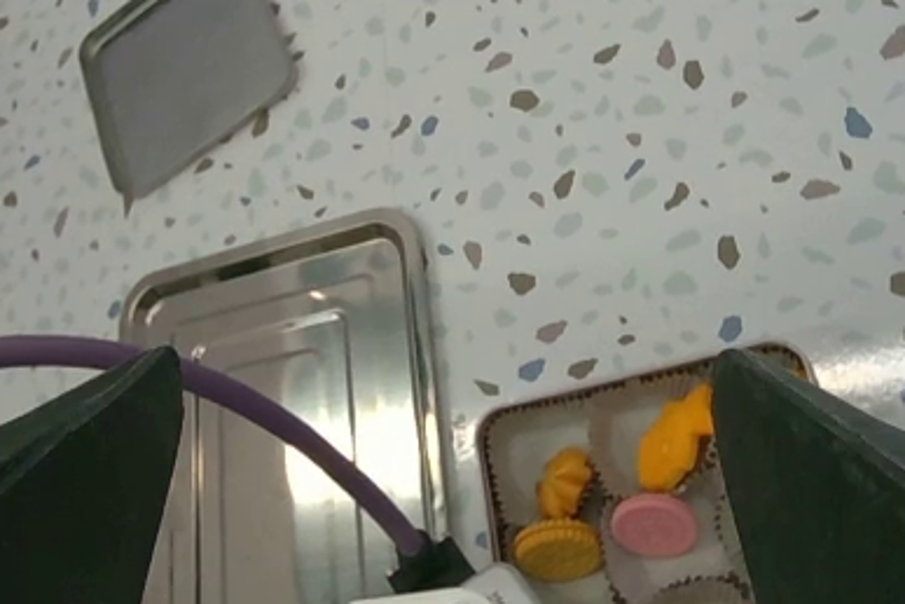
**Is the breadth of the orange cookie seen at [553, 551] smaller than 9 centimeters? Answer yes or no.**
yes

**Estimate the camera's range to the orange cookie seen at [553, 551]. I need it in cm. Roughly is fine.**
about 49 centimeters

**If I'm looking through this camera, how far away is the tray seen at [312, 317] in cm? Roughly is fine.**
about 64 centimeters

